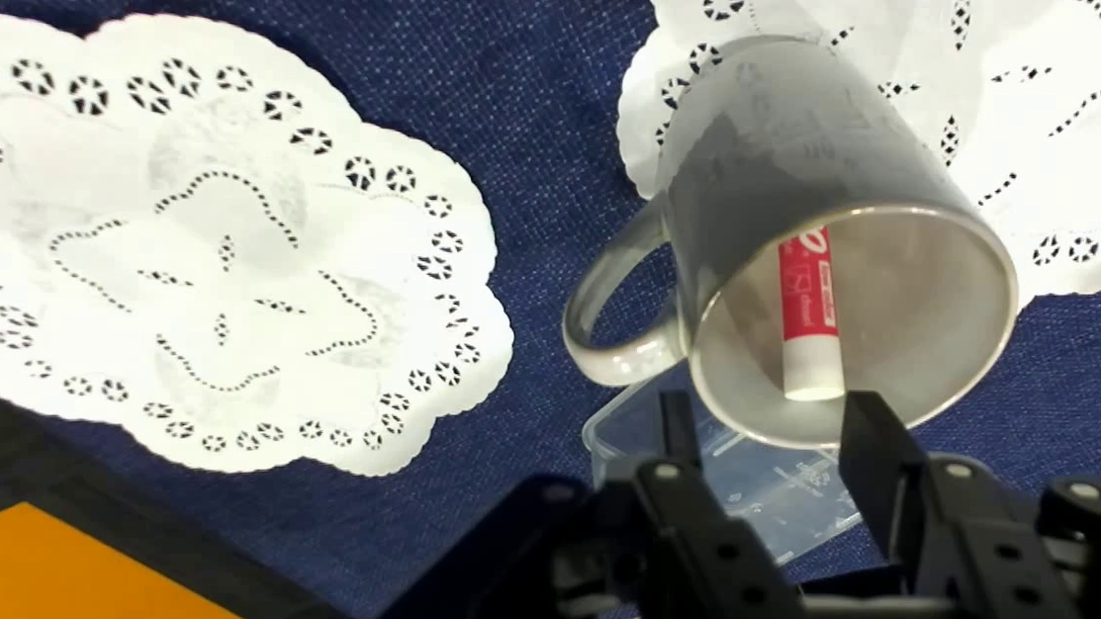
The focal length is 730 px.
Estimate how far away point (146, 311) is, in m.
0.316
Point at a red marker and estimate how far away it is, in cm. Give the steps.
Location: (808, 296)
Edges: (782, 317), (835, 312)
Span in the image = √((835 − 782)² + (317 − 312)²) = 53 px
Physical span ≈ 1.5 cm
Depth = focal length × physical span / span in the image = 730 × 1.5 / 53 = 20.7 cm
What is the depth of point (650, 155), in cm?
27.7
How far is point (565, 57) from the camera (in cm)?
25.2
